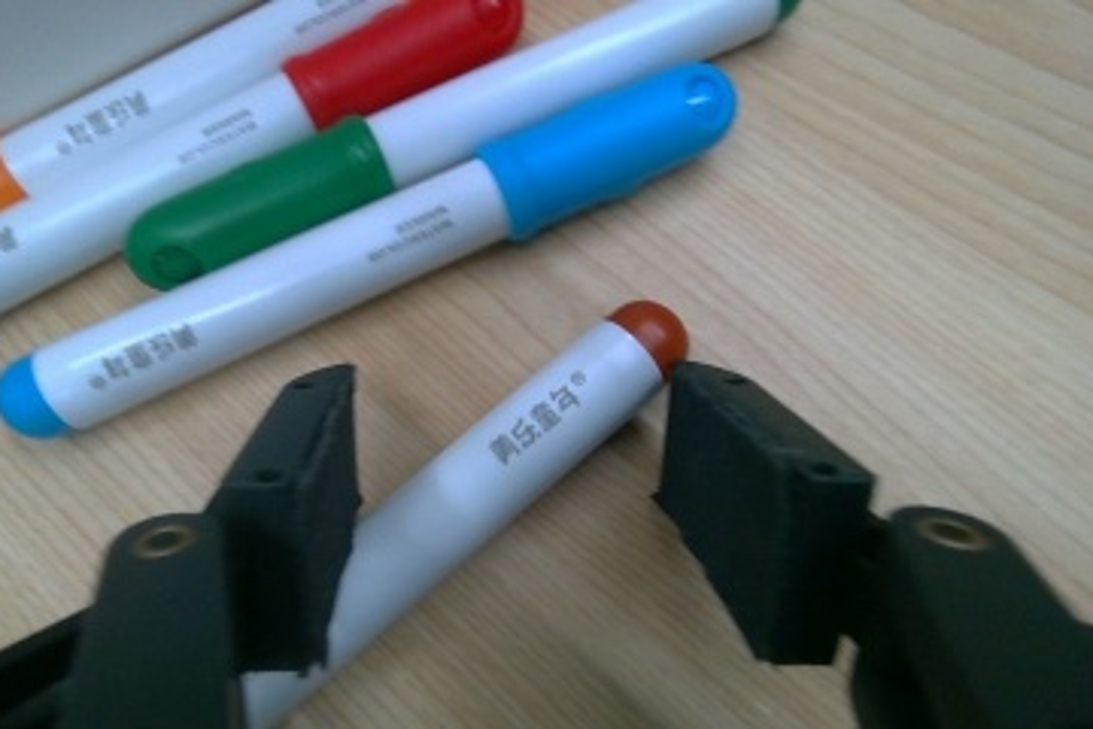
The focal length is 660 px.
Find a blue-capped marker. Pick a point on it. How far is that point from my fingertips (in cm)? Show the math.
Where the fingertips would meet: at (506, 402), depth ≈ 11.2 cm
Blue-capped marker: at (578, 159), depth ≈ 11.0 cm
Forward = object depth − fingertip depth = 11.0 − 11.2 = -0.2 cm
Right of the fingertips ≈ 1.2 cm
Down from the fingertips ≈ -4.1 cm
Distance = √(forward² + right² + down²) = √((-0.2)² + 1.2² + (-4.1)²) = 4.3 cm
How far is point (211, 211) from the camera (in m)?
0.110
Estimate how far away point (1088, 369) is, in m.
0.110
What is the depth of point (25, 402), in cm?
10.3
